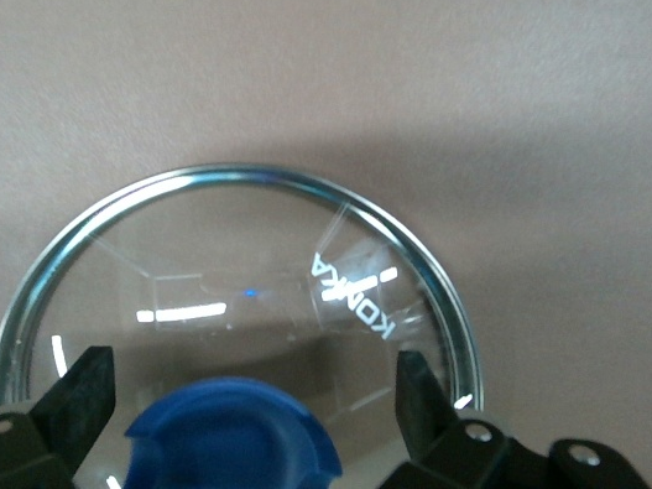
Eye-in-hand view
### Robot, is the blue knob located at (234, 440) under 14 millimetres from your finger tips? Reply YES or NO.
NO

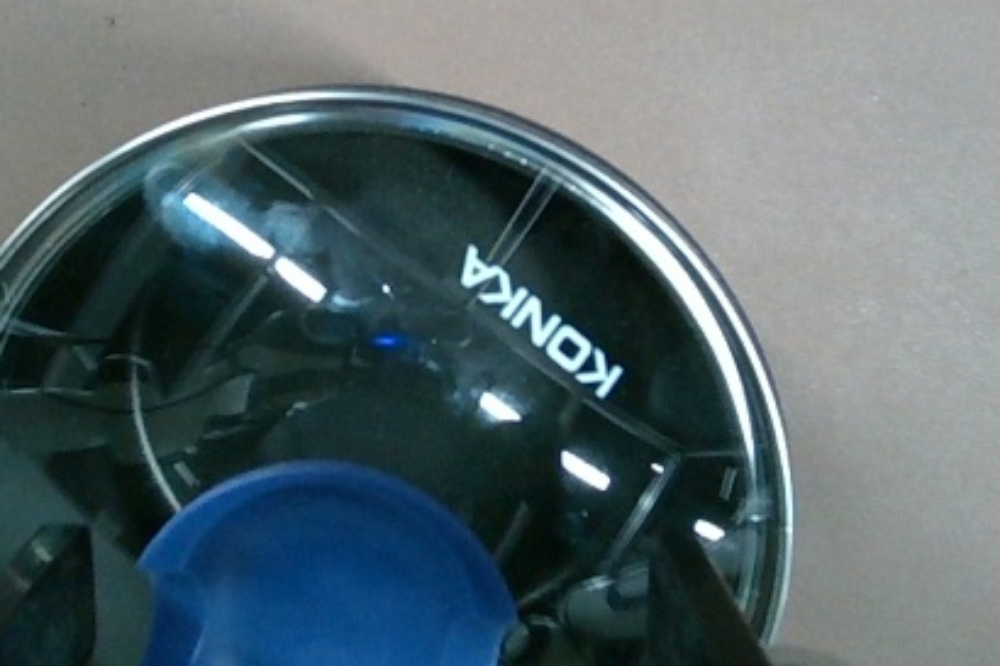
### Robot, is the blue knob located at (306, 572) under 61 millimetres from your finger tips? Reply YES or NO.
YES

